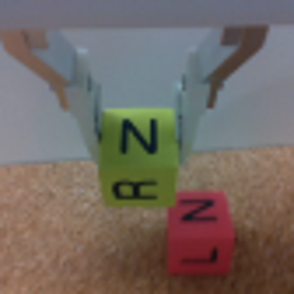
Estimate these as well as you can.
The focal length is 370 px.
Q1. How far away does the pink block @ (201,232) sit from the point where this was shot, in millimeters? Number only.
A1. 186

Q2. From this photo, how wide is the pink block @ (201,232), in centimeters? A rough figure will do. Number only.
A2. 3

